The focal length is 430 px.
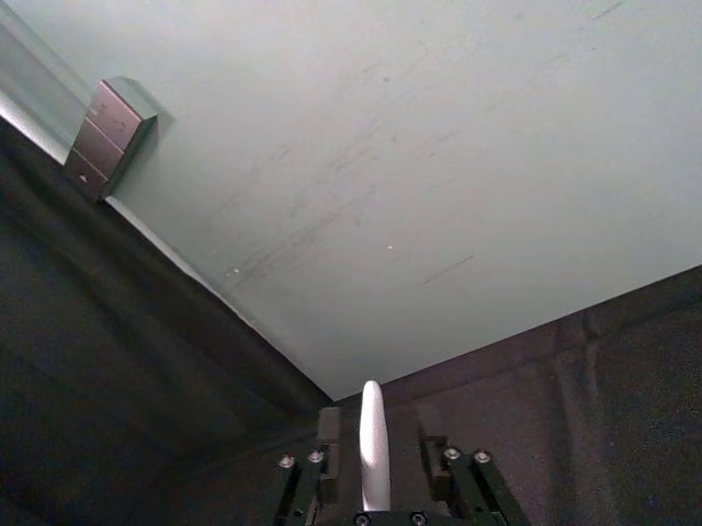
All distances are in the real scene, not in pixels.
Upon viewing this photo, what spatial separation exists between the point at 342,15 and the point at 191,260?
23.68 inches

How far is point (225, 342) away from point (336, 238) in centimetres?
37.5

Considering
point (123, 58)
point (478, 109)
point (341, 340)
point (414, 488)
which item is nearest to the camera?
point (414, 488)

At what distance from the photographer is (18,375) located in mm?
790

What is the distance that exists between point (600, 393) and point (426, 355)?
1.975 feet

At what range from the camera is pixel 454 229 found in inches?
27.58

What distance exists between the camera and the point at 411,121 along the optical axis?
62.4cm

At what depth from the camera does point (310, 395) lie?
101.1cm

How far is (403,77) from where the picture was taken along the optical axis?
0.59m

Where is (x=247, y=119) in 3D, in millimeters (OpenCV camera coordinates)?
(-169, -236, 708)

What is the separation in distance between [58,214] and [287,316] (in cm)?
50.8

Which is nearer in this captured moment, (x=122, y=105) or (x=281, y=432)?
(x=281, y=432)

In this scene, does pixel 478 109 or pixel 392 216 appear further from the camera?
pixel 392 216

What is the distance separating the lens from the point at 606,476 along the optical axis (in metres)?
0.25

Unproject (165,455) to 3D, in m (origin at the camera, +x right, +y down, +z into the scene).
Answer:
(-0.392, 0.407, 0.907)

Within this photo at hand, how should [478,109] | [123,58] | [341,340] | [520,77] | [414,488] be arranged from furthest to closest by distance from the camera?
[341,340]
[123,58]
[478,109]
[520,77]
[414,488]

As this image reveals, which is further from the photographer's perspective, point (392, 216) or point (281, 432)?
point (392, 216)

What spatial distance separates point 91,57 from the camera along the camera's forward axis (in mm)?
733

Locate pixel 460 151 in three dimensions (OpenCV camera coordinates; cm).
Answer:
(15.9, -16.2, 62.6)

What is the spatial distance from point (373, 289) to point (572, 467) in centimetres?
57.0

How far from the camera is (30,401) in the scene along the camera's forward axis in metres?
0.79

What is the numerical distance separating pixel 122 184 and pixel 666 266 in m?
0.98

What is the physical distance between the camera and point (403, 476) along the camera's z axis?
36.6cm
